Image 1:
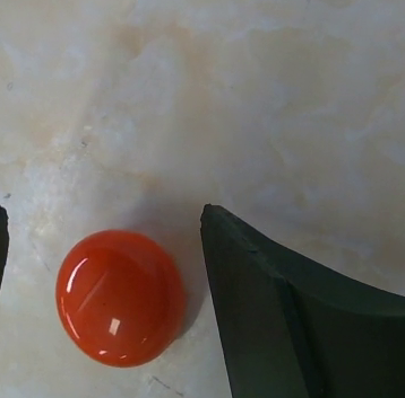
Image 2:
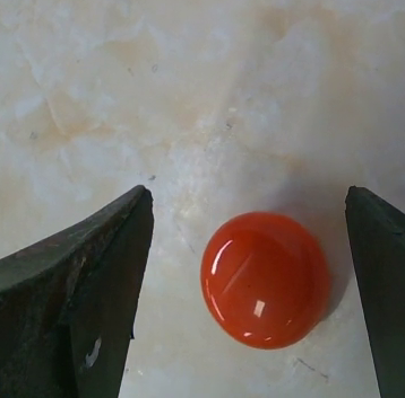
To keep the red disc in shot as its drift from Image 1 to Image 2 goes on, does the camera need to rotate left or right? right
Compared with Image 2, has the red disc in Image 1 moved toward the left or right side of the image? left
